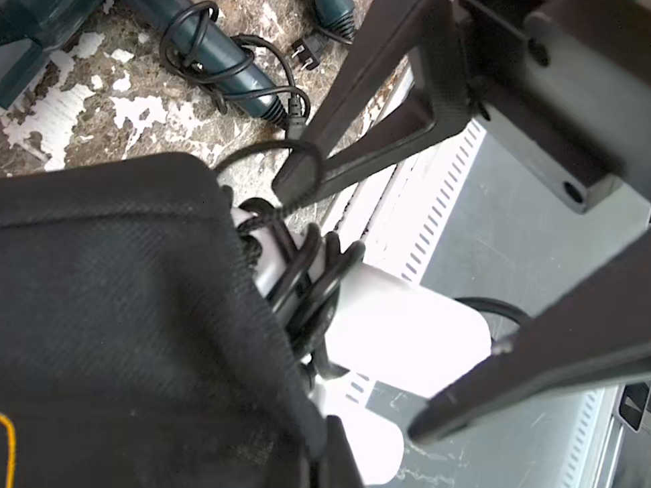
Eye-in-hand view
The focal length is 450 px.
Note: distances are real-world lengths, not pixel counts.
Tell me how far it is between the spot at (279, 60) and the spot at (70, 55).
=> Looks like 14.9cm.
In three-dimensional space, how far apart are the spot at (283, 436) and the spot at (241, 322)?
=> They're about 2.1cm apart.
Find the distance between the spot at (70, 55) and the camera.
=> That's 29.4cm.
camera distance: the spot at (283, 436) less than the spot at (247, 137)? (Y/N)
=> Y
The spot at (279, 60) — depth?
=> I'd say 34.3cm.
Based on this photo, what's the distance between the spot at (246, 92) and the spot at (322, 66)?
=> Looks like 10.3cm.
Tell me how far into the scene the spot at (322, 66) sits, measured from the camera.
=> Somewhere near 40.0cm.
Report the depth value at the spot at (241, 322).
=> Somewhere near 8.8cm.
